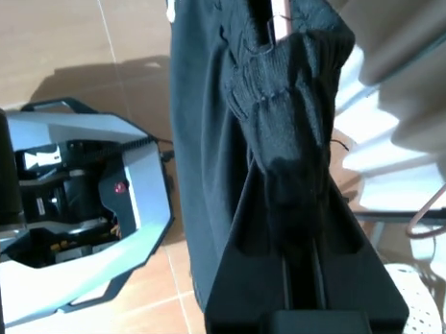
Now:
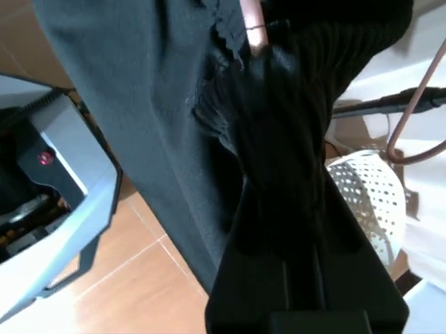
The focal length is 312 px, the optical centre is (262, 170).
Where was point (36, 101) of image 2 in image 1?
[132, 141]
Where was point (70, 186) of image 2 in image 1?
[128, 217]
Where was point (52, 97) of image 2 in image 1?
[145, 142]
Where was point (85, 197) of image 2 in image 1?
[136, 230]
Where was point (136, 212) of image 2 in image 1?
[169, 262]
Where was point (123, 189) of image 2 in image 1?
[167, 237]
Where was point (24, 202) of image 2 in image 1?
[87, 219]
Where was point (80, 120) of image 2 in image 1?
[158, 166]
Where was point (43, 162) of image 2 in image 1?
[117, 190]
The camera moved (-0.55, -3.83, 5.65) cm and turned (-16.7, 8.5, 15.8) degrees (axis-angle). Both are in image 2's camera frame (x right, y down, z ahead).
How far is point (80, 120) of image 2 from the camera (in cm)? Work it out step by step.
Same point in image 1: (158, 166)
Lens distortion: small
With the camera's turn undone = (158, 166) rotated by (16.7, -8.5, -15.8) degrees = (89, 109)
Parallax in y = 109 - 120 = -11 px
Pixels from centre = 109 - 170 = -61 px
Depth = (focal length · move down - pixels from centre · move ahead) / parallax = (312 · (-3.83) - (-61) · 5.65) / (-11) = (-1194.96 - (-344.65)) / (-11) = -850.31 / (-11) = 77.3 cm
